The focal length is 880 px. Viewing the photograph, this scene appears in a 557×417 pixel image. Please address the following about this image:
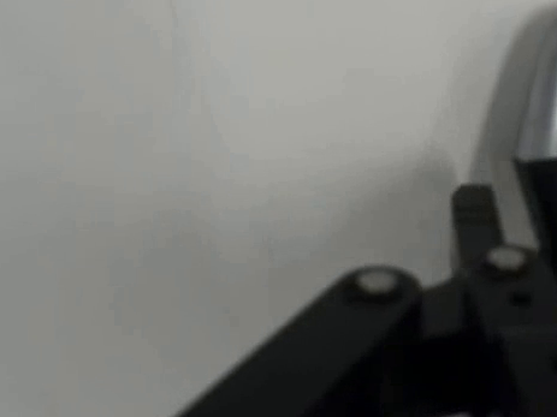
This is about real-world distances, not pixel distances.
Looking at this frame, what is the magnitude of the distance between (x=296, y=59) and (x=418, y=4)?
2.8 centimetres

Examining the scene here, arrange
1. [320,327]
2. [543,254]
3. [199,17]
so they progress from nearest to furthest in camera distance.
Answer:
[320,327], [543,254], [199,17]

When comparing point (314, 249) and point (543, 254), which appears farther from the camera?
point (314, 249)

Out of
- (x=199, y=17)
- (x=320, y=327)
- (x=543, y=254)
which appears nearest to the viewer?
(x=320, y=327)

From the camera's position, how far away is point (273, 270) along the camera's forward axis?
0.612 feet

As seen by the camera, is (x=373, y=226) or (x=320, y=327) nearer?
(x=320, y=327)

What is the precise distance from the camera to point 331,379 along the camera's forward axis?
10.3 centimetres

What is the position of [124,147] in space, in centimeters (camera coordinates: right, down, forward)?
(-3.0, -1.2, 18.1)

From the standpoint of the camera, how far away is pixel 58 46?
0.582 ft

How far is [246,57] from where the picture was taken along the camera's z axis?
179 millimetres

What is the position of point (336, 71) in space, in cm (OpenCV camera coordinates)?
(1.2, -2.8, 18.0)

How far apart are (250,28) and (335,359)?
0.090 m

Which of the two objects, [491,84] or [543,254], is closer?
[543,254]

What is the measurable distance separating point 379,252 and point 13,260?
2.83 inches

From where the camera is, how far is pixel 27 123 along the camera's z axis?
180 millimetres

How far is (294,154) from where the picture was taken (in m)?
0.183

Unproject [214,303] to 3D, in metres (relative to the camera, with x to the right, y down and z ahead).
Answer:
(-0.012, 0.019, 0.187)

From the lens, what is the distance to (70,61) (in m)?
0.178

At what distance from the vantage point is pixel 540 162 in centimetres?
16.4

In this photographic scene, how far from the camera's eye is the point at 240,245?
0.185 m

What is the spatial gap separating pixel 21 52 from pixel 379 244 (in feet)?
0.263

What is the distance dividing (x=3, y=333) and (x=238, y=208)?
51mm

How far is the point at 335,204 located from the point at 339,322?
73 millimetres
